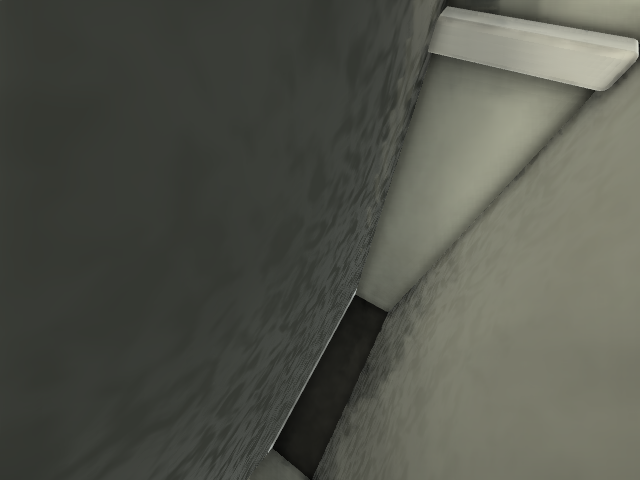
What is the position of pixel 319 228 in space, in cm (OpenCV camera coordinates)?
(0.0, -1.0, 20.2)

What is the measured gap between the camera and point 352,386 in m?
0.93

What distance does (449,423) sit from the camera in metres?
0.20

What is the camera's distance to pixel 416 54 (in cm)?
22.4

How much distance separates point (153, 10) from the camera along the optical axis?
47mm

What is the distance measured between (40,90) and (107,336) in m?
0.06

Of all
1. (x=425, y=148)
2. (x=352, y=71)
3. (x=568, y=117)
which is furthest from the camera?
(x=425, y=148)

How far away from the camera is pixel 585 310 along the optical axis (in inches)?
5.02

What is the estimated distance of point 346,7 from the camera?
101mm

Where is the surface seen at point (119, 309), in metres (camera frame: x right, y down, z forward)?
(-0.058, 0.020, 0.070)

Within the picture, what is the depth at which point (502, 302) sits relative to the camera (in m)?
0.21

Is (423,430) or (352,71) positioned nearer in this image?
(352,71)

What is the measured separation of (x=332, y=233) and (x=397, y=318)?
0.58 m

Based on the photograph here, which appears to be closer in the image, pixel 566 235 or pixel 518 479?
pixel 518 479

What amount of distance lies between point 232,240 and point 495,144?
363mm

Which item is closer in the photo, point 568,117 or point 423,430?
point 423,430

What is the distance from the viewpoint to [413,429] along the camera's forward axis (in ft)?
0.83

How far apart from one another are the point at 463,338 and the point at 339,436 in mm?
640

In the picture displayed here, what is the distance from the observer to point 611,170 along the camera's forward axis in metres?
0.16

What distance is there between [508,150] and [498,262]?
0.16 metres

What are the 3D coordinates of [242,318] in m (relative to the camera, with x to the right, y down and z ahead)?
(-0.047, 0.048, 0.148)

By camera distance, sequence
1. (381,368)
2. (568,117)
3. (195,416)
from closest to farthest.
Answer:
(195,416), (568,117), (381,368)

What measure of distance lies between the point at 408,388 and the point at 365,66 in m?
0.37
